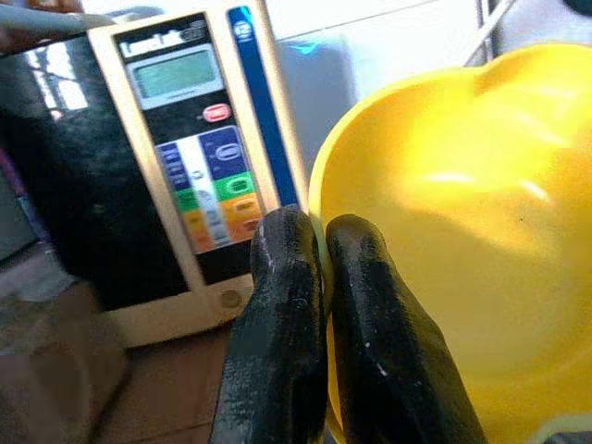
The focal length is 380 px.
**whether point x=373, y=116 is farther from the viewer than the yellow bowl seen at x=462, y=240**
no

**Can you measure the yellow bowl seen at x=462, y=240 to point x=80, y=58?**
I'd say 0.301 m.

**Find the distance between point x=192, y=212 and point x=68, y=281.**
It's about 0.109 m.

